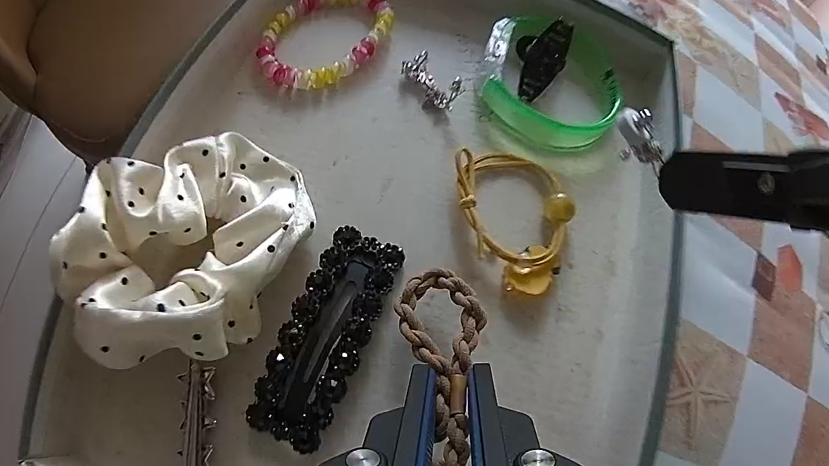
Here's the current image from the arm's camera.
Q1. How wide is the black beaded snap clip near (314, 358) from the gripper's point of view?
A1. 2.6 cm

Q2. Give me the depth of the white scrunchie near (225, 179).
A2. 13.2 cm

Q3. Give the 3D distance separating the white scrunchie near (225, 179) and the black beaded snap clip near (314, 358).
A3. 6.9 cm

